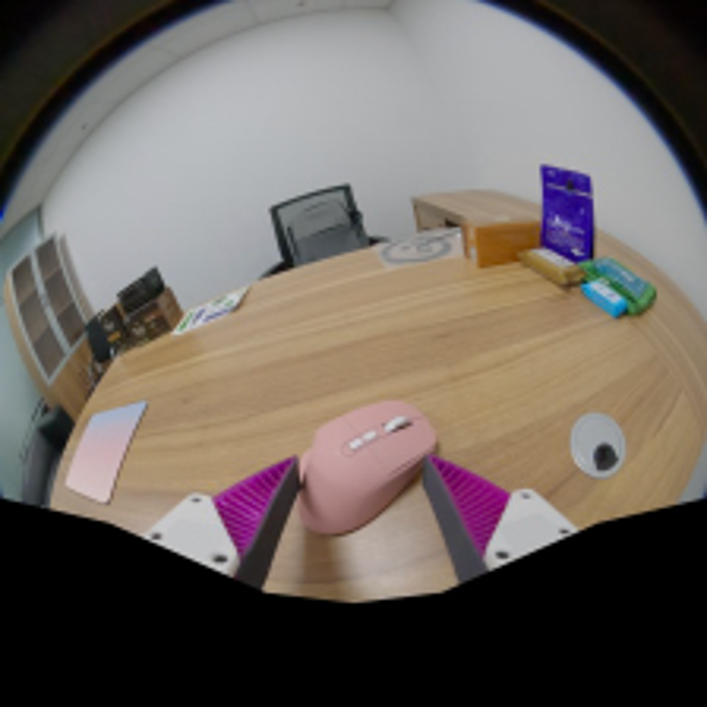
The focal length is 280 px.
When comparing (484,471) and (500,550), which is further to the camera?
(484,471)

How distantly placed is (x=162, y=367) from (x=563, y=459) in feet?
2.047

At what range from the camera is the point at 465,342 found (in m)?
0.297

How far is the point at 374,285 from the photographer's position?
470 mm

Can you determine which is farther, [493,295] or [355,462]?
[493,295]

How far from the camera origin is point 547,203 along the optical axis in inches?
14.07

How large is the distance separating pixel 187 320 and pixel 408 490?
25.76 inches

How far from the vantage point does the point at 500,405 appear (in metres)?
0.219

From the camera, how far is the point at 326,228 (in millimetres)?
1140

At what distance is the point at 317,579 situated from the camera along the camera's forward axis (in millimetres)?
141

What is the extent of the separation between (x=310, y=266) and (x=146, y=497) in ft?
1.949

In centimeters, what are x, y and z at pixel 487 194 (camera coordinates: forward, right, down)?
(107.1, 65.6, -77.9)

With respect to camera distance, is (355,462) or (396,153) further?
(396,153)

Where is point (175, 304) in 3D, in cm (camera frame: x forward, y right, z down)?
(63.2, -48.9, -13.2)

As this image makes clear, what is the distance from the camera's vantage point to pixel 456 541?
0.082 metres

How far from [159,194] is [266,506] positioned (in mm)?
2119

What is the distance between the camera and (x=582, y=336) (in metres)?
0.246
